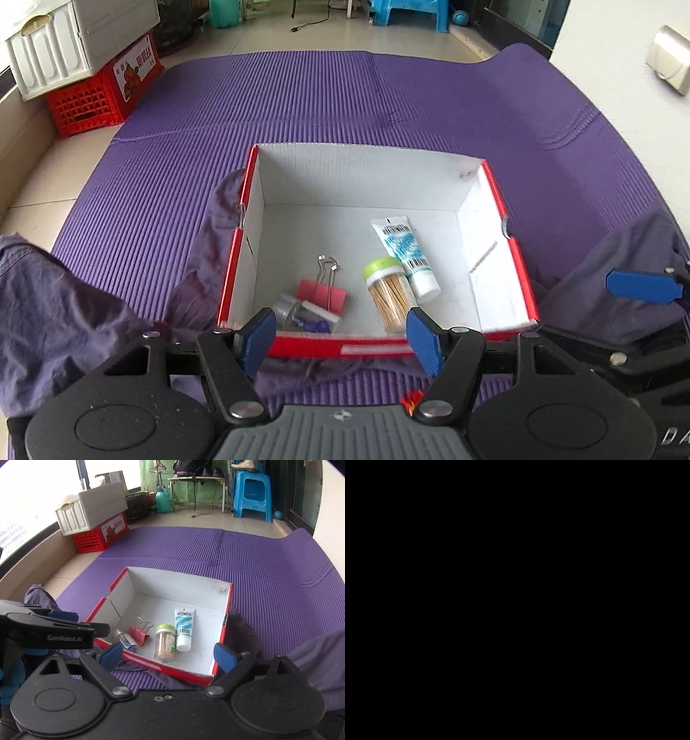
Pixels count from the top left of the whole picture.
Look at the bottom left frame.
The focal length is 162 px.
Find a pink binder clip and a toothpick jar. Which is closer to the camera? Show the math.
Pink binder clip: at (139, 634), depth ≈ 37.6 cm
Toothpick jar: at (164, 642), depth ≈ 33.9 cm
Compare the depths: 33.9 < 37.6
Answer: toothpick jar
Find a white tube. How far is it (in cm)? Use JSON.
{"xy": [183, 630], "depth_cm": 36.3}
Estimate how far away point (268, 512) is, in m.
0.959
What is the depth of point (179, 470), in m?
0.990
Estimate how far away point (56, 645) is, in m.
0.103
